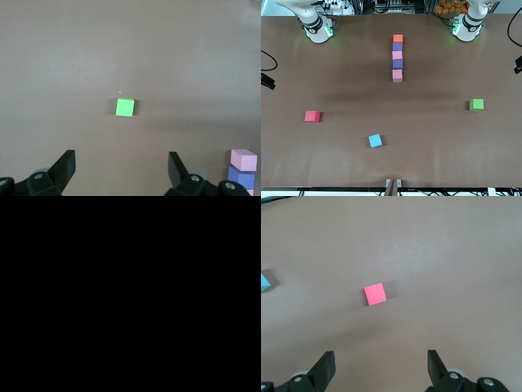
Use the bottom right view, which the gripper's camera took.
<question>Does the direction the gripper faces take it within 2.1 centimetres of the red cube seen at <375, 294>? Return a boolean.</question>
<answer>False</answer>
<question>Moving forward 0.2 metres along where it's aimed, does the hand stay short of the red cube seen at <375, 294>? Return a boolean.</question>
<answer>True</answer>
